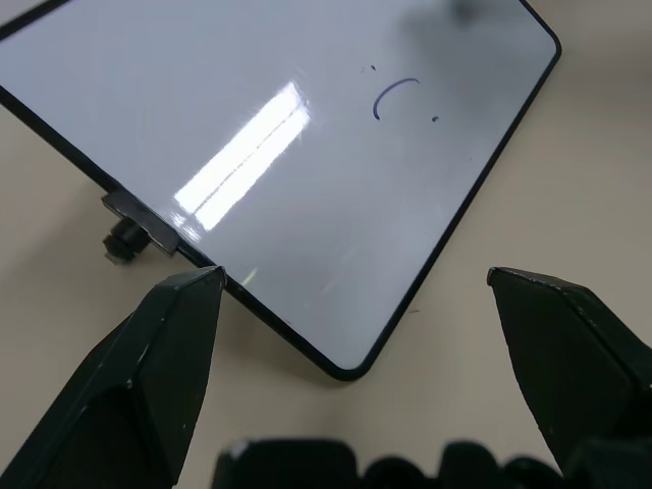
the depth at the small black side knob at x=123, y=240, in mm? ~129mm
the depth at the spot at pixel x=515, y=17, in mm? ~267mm
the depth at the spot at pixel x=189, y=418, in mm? ~78mm
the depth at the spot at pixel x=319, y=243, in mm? ~178mm
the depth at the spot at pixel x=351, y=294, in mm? ~179mm
